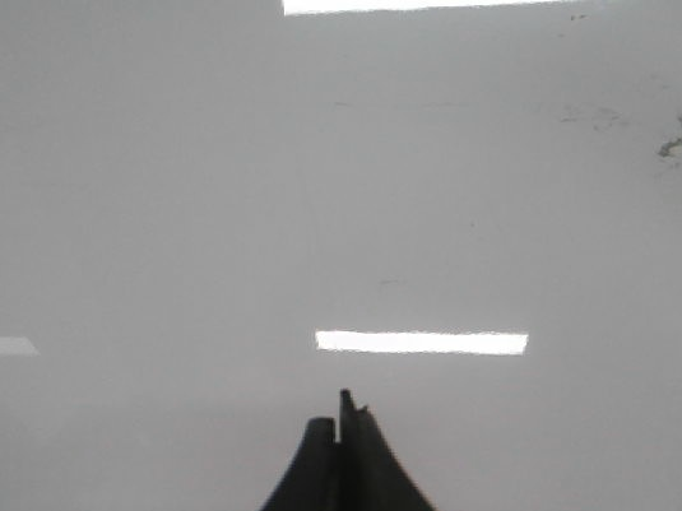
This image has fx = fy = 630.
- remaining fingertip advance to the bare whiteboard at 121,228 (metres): 0.24
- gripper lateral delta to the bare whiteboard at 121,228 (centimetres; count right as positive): -12
